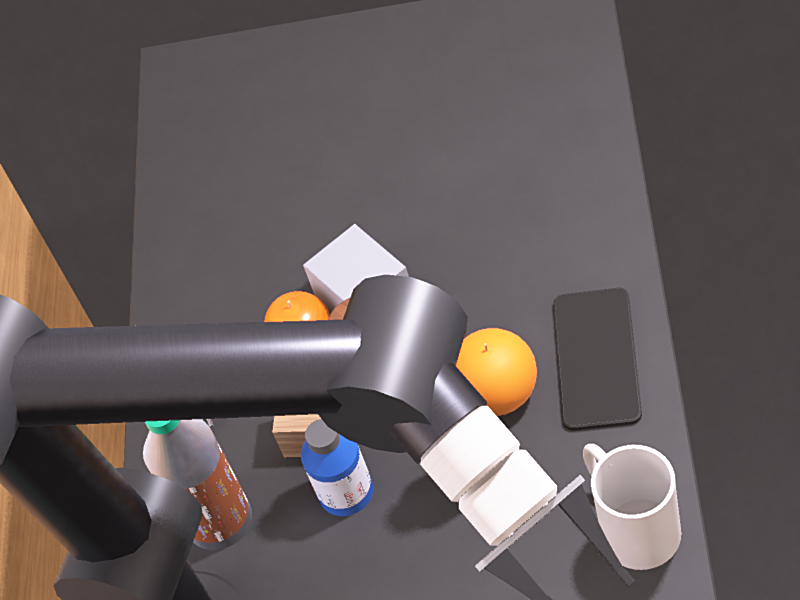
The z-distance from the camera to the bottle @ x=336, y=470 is 1.66 m.
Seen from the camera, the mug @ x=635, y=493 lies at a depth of 1.66 m.
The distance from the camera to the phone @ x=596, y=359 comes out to 1.76 m.
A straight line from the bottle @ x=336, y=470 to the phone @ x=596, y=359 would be 0.29 m long.
